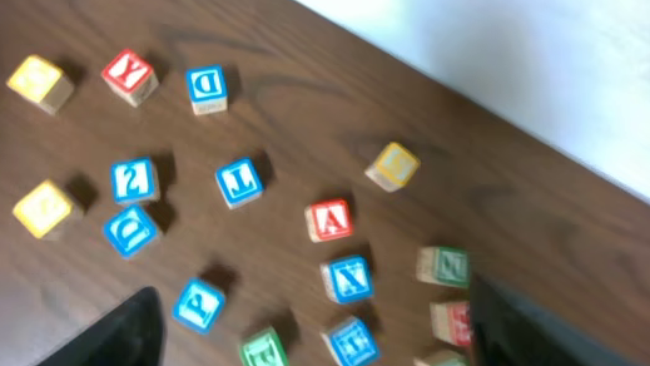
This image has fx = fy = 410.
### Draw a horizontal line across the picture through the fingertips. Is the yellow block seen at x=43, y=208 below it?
No.

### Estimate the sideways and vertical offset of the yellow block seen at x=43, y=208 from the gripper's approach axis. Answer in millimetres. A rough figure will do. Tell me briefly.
Shift 198 mm to the left and 83 mm down.

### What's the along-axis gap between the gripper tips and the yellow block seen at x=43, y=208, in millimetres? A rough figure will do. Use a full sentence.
In the gripper's forward direction, the gap from the tips to the yellow block seen at x=43, y=208 measures 189 mm.

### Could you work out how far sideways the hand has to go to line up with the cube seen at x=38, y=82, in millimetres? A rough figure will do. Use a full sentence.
Lining my fingers up with the cube seen at x=38, y=82 takes a sideways move of 216 mm to the left.

